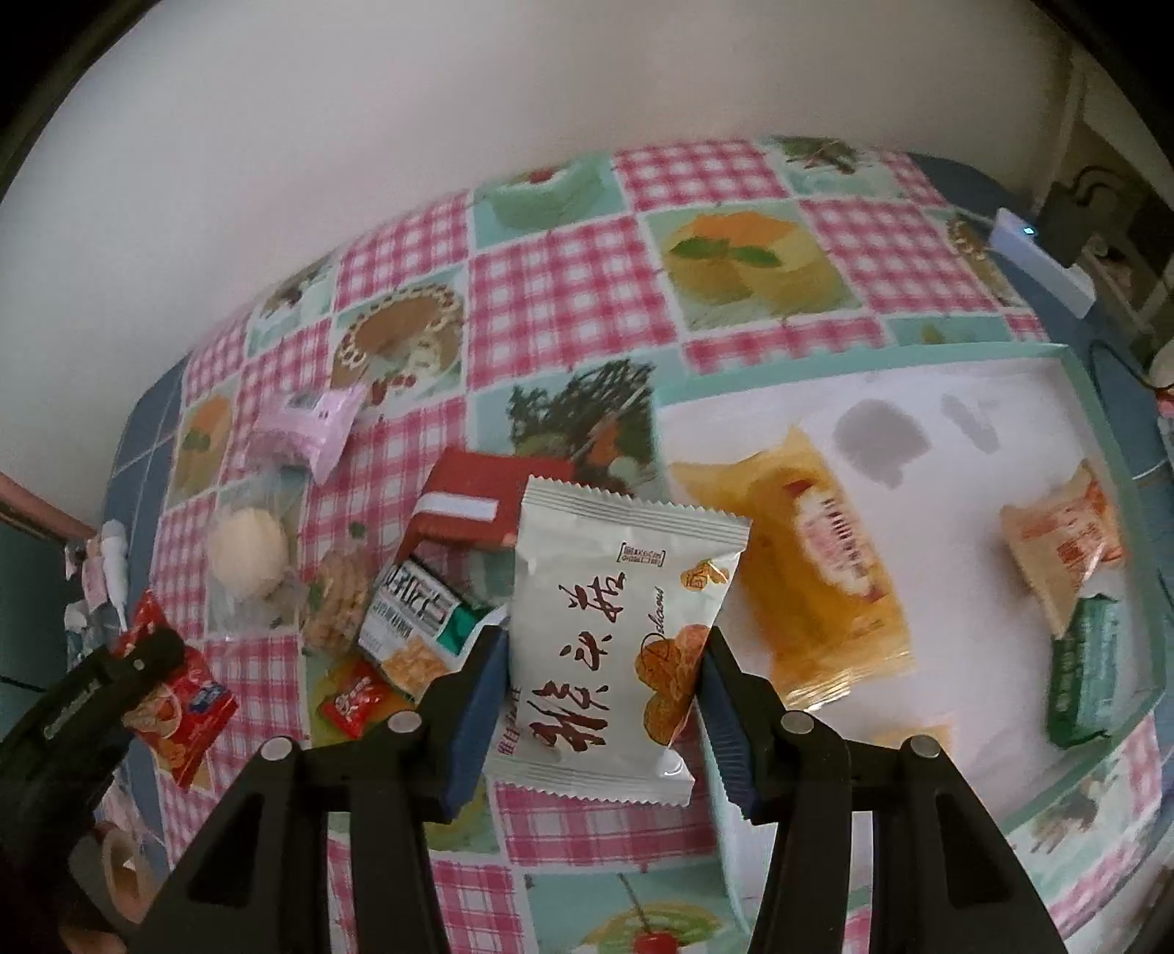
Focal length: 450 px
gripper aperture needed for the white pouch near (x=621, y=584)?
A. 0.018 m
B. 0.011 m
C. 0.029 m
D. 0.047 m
D.
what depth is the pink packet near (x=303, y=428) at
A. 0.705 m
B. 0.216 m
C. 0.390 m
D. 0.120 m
B.
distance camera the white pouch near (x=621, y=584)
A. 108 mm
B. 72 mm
A.
